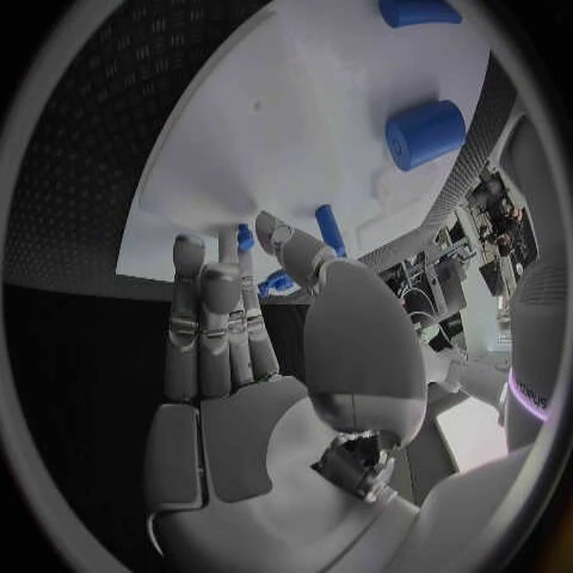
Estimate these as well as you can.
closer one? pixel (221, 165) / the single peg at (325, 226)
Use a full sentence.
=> Depth-wise, of pixel (221, 165) and the single peg at (325, 226), the nearer is pixel (221, 165).
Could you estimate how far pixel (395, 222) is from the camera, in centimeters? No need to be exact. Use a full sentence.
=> Seen from the camera, pixel (395, 222) lies at a depth of 23 centimeters.
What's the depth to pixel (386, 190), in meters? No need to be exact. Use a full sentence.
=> Seen from the camera, pixel (386, 190) lies at a depth of 0.15 meters.
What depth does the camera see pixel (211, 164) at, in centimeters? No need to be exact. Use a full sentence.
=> From the viewpoint of this photo, pixel (211, 164) is 8 centimeters away.
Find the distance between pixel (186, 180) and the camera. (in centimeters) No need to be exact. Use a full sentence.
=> Looking through the camera, pixel (186, 180) is about 8 centimeters away.
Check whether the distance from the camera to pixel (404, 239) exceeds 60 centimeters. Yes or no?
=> No
